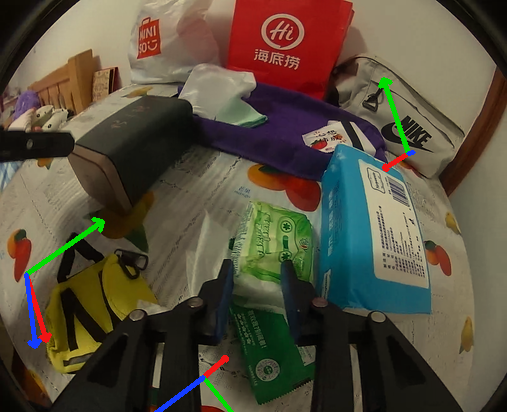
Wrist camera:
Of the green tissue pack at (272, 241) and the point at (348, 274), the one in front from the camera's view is the point at (348, 274).
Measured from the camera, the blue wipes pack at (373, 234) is 11.1 centimeters away.
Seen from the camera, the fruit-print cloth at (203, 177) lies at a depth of 19.3 centimeters.
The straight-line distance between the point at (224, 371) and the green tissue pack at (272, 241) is 9.6 centimeters.
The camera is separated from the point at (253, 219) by 13.8 centimeters.
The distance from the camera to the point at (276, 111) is 31.3 centimeters.
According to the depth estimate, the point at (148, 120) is 13.8 centimeters from the camera.
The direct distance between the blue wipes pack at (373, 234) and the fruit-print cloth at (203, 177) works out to 16.4 centimeters.
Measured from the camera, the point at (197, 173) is 19.5 centimeters away.
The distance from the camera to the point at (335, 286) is 10.8 centimeters.
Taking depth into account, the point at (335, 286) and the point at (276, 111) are 30.9 centimeters apart.
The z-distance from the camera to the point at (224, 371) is 9.7 centimeters.
